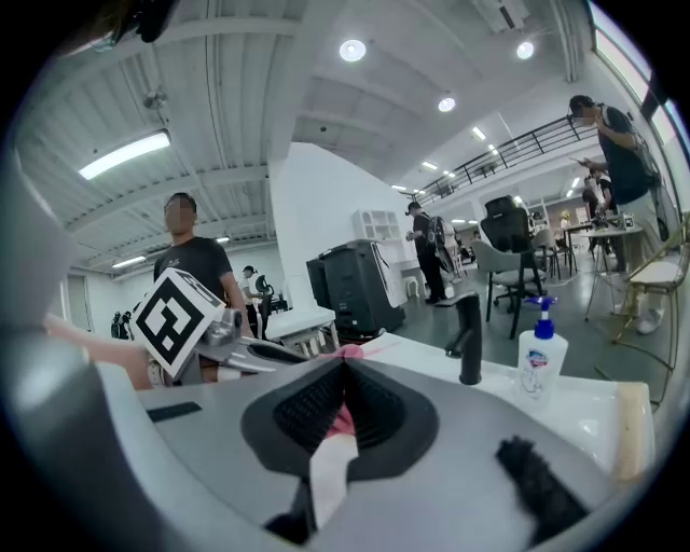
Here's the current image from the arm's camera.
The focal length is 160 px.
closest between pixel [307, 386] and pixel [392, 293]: Pixel [307, 386].
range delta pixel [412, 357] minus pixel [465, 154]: -12.6 feet.
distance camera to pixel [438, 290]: 7.6 feet.
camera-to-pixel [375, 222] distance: 10.1 feet.
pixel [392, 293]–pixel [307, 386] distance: 5.8 feet.
